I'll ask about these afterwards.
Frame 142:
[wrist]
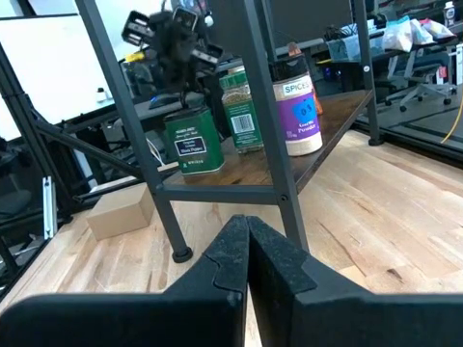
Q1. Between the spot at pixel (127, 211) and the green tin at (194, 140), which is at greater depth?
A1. The spot at pixel (127, 211).

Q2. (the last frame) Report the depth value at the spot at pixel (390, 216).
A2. It's 41.2 cm away.

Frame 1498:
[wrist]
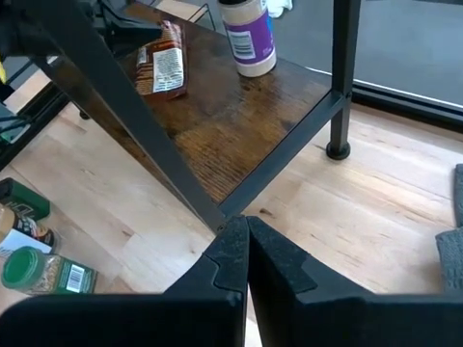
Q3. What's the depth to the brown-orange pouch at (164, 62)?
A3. Its depth is about 41.1 cm.

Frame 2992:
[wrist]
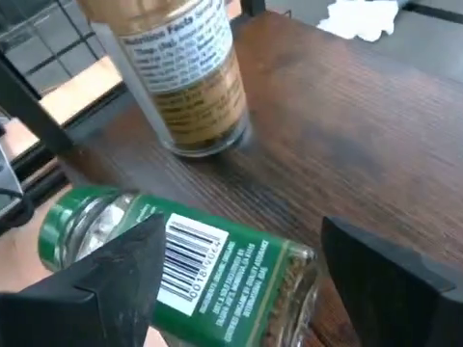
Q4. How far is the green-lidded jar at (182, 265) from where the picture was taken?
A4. Maybe 10.2 cm.

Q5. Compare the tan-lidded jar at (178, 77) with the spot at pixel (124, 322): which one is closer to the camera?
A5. The spot at pixel (124, 322), it seems.

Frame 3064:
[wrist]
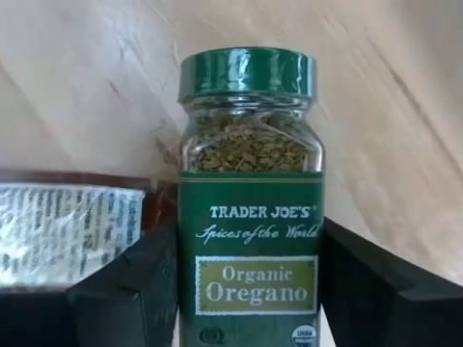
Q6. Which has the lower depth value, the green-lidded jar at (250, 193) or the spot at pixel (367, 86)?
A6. The green-lidded jar at (250, 193) is closest.

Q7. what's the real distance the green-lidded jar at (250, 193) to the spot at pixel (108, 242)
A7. About 7.0 cm, straight-line.

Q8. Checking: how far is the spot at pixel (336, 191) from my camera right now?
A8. Looks like 13.3 cm.

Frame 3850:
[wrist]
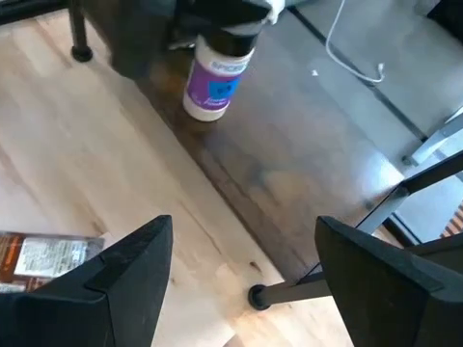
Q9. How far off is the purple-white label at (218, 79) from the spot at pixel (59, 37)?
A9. roughly 33.3 cm

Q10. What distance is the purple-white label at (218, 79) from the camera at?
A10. Looks like 26.8 cm.

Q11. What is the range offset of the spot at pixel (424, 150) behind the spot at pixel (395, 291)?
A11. The spot at pixel (424, 150) is farther by 165.8 cm.

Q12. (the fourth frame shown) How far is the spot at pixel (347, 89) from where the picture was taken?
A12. I'd estimate 13.1 cm.

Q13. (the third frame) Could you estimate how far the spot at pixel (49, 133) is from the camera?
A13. It's 19.7 cm away.

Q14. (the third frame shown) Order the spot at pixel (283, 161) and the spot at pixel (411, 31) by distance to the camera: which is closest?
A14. The spot at pixel (283, 161) is the nearer one.

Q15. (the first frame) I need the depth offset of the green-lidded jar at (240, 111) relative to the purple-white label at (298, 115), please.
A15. My estimate is 6.7 cm.

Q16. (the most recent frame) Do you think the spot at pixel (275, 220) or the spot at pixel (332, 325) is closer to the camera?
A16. The spot at pixel (275, 220) is closer.

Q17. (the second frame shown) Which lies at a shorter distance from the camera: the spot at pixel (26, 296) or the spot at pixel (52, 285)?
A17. Going with the spot at pixel (52, 285).

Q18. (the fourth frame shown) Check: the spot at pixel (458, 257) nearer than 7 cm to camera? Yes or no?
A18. no

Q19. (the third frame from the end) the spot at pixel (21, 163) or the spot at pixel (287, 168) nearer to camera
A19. The spot at pixel (287, 168) is closer.

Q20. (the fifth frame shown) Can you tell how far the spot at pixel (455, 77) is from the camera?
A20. The depth is 230.0 cm.

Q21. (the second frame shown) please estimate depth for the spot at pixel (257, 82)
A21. 36.0 cm from the camera.

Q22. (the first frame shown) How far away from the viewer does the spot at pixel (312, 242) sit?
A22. The depth is 40.4 cm.

